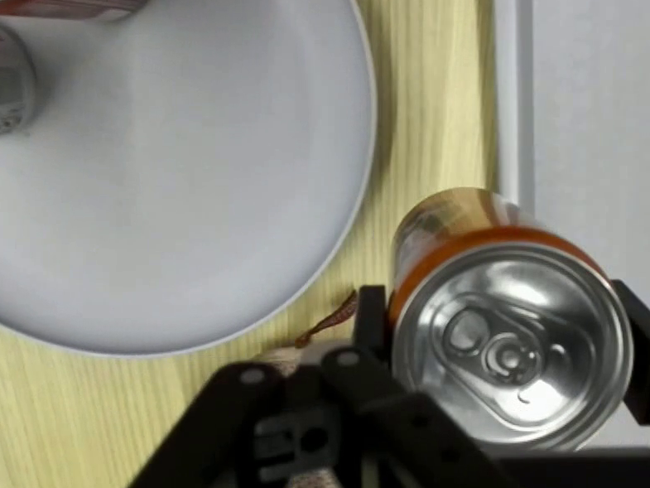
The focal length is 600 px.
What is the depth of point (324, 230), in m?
0.313
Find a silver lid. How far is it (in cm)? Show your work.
Pixel: (512, 344)
Endpoints: (430, 274), (611, 414)
Size in pixels = sqrt((611 - 430)**2 + (414 - 274)**2) = 229 px
Physical size ~ 5.3 cm
Depth = focal length * physical size / size in pixels = 600 * 5.3 / 229 = 13.9 cm
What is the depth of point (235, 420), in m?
0.102
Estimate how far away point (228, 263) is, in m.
0.325
